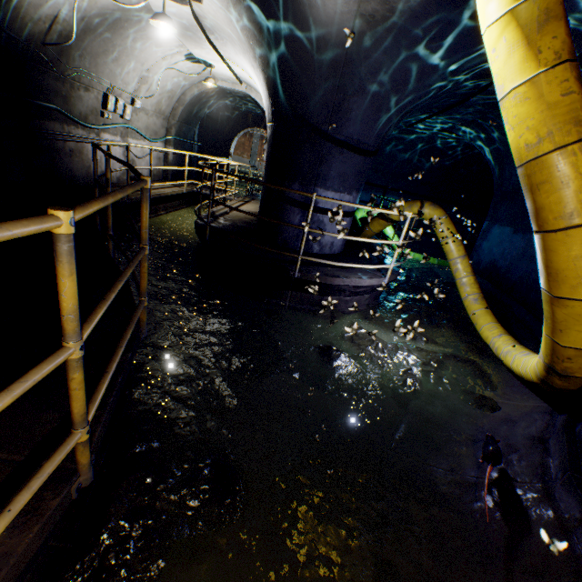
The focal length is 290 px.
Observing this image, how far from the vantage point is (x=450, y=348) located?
526cm

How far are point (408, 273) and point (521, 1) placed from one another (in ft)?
25.5

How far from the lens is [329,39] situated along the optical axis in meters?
4.17

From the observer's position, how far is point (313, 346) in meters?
4.33

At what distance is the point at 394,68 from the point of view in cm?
446

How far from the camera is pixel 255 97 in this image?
10438 mm

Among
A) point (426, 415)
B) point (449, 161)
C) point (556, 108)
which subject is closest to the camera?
point (556, 108)

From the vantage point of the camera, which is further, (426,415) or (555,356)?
(426,415)

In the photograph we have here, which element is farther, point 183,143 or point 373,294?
point 183,143

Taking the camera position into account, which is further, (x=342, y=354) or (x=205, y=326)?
(x=205, y=326)

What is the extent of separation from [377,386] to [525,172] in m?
2.90

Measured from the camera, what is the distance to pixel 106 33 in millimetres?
6215

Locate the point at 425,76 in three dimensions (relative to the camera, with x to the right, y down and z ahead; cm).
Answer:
(219, -350, 476)

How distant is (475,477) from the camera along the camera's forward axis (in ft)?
9.00

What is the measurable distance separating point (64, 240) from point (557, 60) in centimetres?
284

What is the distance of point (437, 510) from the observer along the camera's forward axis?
247 cm

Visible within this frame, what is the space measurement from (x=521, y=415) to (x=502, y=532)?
183cm

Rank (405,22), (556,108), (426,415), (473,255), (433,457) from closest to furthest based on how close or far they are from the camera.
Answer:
1. (556,108)
2. (433,457)
3. (426,415)
4. (405,22)
5. (473,255)

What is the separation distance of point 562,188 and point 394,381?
9.49 feet

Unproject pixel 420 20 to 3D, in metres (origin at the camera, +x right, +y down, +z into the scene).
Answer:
(1.70, -3.54, 3.81)

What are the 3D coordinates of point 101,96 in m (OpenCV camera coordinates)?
(-4.81, -4.93, 7.38)

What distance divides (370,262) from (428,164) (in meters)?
8.86

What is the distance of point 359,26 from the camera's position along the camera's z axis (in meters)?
3.95
